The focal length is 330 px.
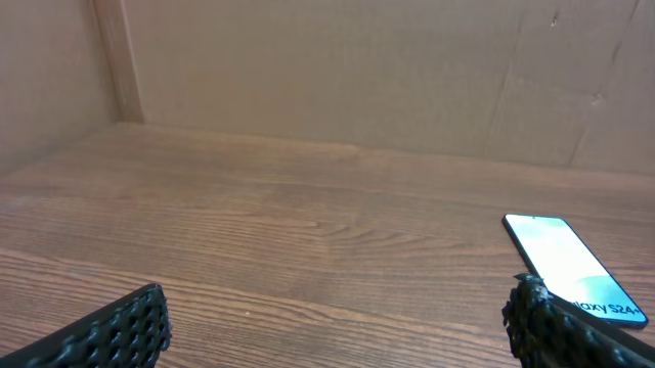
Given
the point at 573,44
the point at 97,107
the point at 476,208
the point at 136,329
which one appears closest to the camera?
the point at 136,329

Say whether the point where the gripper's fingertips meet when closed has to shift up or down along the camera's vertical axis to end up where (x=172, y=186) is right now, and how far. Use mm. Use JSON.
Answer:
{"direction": "up", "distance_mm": 31}

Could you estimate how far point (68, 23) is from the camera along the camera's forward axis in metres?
0.560

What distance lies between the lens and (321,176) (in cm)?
50.7

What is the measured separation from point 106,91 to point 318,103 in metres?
0.428

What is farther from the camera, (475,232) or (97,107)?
(97,107)

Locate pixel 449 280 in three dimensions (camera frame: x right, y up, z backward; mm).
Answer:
(120, -95, -329)

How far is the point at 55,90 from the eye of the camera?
55.7 centimetres

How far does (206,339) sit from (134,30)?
56.3 centimetres

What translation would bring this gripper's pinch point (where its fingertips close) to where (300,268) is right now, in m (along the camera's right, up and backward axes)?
(-0.028, -0.052, -0.243)

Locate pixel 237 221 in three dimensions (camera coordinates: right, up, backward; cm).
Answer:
(-11.0, -4.5, -40.3)

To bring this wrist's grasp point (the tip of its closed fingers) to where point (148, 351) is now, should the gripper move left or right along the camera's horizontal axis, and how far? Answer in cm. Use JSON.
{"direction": "left", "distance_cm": 4.1}

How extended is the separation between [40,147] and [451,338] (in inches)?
26.40

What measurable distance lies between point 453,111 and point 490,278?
1.033ft

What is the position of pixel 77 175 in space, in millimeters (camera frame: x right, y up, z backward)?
(-374, 14, -490)

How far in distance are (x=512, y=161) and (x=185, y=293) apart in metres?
0.543

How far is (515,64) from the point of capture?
50.8cm

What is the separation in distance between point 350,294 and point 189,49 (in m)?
0.508

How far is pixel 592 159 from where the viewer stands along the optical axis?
0.559 m

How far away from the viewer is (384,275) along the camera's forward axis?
33.3 centimetres

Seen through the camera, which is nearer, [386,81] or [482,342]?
[482,342]

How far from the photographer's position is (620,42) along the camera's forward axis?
0.474 m

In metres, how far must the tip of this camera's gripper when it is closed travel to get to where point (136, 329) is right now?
0.047

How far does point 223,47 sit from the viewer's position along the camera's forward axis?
0.568 metres

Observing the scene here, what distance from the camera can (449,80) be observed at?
53.4cm

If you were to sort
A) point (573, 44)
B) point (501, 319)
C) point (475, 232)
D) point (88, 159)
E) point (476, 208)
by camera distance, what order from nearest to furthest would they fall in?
point (501, 319), point (475, 232), point (476, 208), point (573, 44), point (88, 159)

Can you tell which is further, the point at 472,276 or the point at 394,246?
the point at 394,246
